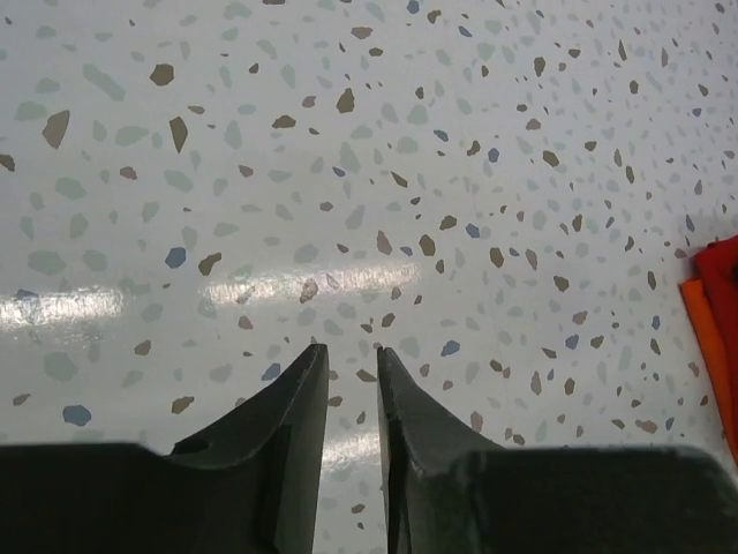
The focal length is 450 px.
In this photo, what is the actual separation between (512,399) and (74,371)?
331mm

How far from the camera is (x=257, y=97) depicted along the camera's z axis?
1.135 feet

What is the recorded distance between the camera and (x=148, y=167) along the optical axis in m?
0.309

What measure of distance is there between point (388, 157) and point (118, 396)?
26.7cm

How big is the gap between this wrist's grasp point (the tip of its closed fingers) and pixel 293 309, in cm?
19.1

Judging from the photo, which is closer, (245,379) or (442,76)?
(245,379)

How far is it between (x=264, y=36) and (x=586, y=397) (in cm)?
42.5

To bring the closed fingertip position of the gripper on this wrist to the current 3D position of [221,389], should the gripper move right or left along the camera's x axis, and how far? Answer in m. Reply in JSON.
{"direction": "left", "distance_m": 0.097}

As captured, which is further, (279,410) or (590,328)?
(590,328)

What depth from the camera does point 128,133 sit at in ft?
1.008

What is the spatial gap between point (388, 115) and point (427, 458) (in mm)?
365

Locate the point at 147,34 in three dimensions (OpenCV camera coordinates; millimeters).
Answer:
(-166, -179, 322)

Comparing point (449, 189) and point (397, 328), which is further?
point (449, 189)

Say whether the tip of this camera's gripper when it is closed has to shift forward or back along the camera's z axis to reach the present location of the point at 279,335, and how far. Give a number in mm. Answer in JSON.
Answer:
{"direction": "forward", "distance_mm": 177}

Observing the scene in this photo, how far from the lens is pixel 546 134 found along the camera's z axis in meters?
0.454

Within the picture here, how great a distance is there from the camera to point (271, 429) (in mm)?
81

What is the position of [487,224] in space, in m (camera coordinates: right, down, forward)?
(0.101, -0.051, 0.410)

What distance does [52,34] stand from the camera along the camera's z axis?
29.9 centimetres

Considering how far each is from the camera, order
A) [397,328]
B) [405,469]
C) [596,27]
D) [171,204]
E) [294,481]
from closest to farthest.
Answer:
[405,469] < [294,481] < [171,204] < [397,328] < [596,27]

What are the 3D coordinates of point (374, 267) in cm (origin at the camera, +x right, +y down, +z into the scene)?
(-0.2, -1.1, 36.1)

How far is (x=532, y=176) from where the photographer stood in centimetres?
43.9

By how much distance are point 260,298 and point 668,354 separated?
426mm

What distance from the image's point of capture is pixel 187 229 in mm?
313

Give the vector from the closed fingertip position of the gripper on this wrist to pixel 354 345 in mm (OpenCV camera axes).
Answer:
(-9, 25, 197)

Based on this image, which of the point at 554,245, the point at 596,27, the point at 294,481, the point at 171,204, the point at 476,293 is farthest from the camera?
the point at 596,27

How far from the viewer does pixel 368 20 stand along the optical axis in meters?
0.395

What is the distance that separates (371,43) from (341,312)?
9.37 inches
